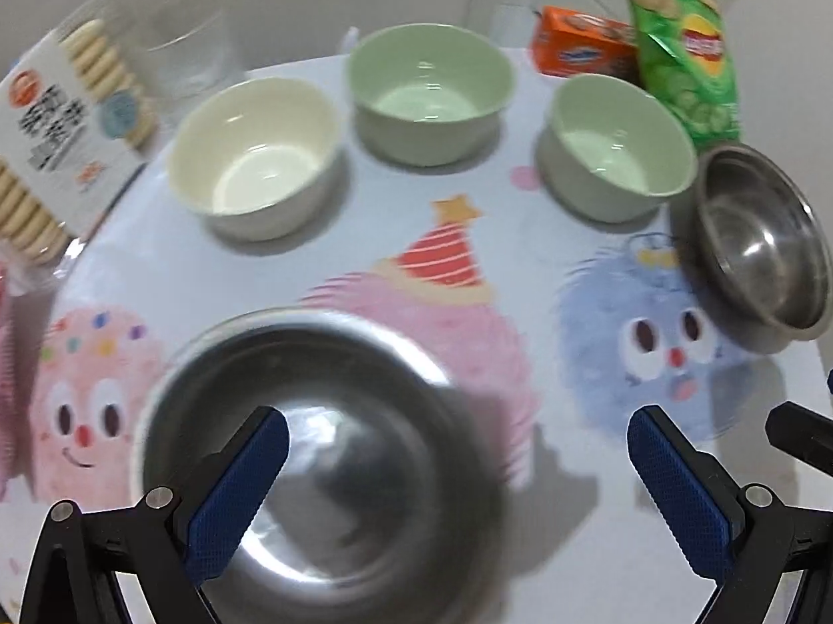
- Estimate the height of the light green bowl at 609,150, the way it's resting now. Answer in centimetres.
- 6.0 cm
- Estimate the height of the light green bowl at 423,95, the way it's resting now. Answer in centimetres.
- 6.0 cm
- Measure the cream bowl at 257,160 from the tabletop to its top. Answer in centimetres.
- 5.9 cm
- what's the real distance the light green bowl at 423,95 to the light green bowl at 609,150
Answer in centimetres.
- 16.4 cm
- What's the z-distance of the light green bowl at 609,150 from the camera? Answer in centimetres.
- 32.0 cm
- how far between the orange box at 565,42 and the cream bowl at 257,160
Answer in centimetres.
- 28.2 cm
